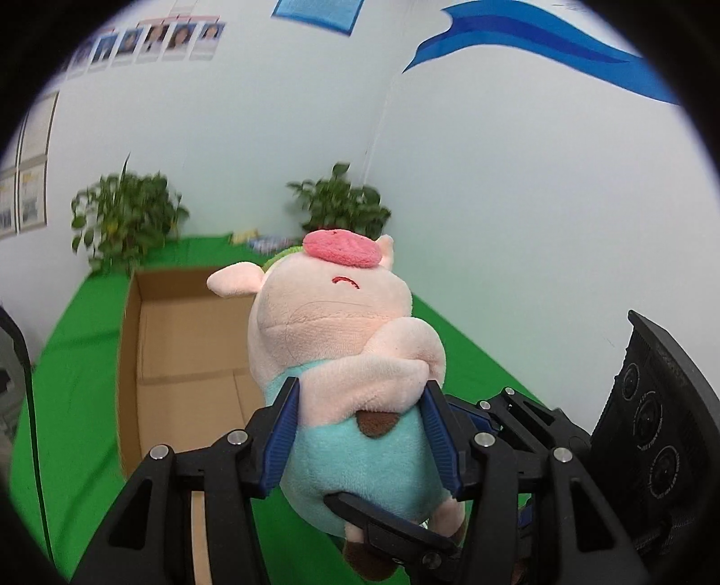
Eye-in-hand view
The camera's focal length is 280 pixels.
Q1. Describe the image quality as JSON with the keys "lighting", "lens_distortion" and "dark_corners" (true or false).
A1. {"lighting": "bright indoor light", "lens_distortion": "wide-angle fisheye", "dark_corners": true}

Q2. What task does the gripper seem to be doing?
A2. Picking up and moving a plush toy

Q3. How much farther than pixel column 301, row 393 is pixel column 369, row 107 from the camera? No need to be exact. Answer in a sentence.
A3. Seen from the camera, pixel column 369, row 107 lies further off than pixel column 301, row 393 by about 94 centimetres.

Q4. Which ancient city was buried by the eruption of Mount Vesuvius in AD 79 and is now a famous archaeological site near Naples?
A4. Pompeii

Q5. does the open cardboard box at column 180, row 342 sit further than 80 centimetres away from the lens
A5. no

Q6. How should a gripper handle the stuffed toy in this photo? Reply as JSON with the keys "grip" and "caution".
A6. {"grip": "squeeze gently around the body", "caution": "avoid pulling on the ears or limbs, which could strain the seams"}

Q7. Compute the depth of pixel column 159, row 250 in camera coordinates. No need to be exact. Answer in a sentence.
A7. By my estimate, pixel column 159, row 250 is 83 centimetres from the camera.

